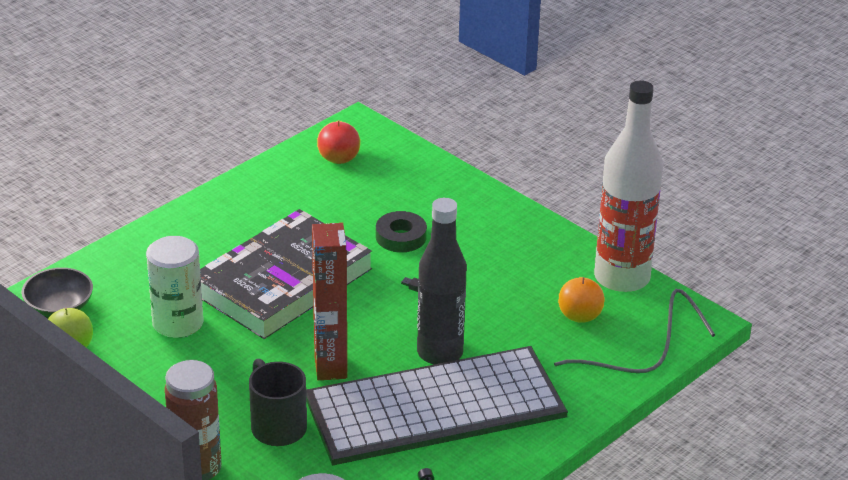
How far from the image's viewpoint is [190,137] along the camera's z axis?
4013 millimetres

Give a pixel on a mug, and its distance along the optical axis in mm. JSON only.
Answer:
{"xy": [277, 402], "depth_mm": 2285}

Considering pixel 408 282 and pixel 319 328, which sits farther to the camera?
pixel 408 282

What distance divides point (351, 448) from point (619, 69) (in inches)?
83.17

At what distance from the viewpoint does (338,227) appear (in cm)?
232.8

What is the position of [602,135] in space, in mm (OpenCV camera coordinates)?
(375, -220, 4047)

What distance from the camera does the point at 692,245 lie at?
3.75 meters

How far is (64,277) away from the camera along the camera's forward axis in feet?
8.39

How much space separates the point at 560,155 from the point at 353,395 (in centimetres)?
169.0

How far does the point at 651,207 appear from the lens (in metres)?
2.51

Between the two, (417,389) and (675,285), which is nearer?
(417,389)

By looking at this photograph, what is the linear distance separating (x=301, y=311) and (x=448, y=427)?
301 millimetres

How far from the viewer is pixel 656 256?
3.72m

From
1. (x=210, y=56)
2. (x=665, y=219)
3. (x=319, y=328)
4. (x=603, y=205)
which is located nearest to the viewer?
(x=319, y=328)

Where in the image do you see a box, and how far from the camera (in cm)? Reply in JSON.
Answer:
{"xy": [330, 300], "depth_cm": 234.8}

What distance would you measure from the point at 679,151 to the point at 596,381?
64.71 inches

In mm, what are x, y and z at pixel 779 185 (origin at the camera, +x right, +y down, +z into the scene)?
(723, -111, 3915)

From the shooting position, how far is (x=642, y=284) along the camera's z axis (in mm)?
2583

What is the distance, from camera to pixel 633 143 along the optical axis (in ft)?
8.06
